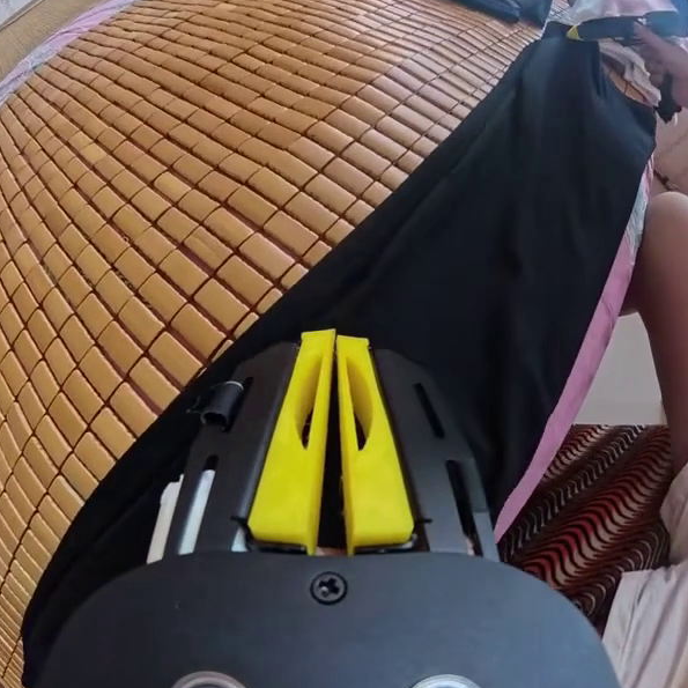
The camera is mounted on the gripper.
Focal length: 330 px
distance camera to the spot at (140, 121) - 0.244 metres
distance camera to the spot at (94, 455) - 0.181 metres
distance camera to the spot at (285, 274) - 0.217 metres
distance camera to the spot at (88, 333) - 0.201 metres
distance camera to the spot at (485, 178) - 0.235 metres
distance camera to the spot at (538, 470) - 0.224 metres
